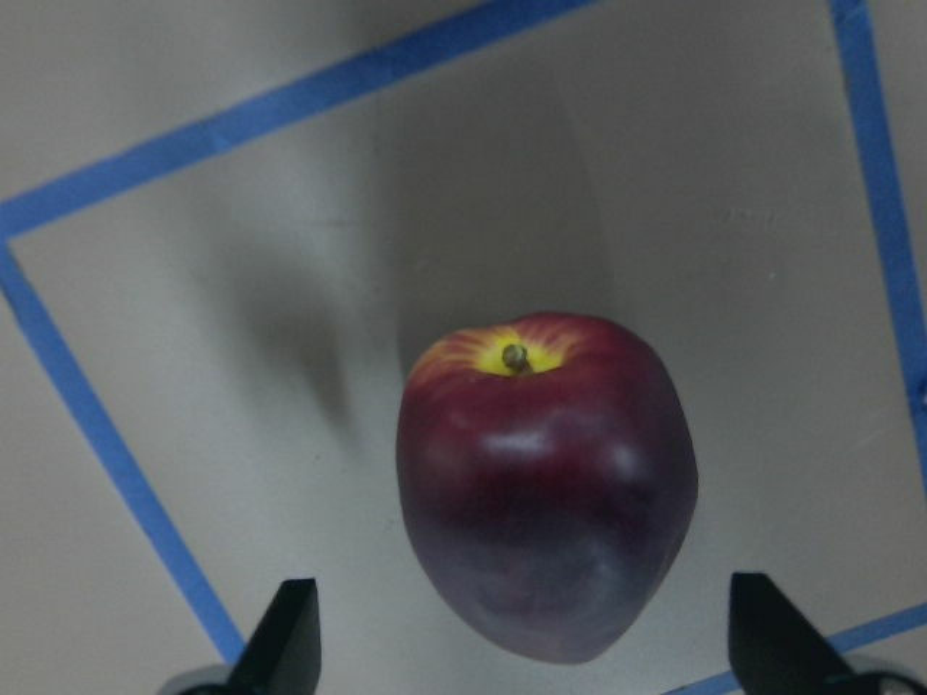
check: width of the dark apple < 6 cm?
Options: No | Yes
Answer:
No
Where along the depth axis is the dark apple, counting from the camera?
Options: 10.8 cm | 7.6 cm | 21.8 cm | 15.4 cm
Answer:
15.4 cm
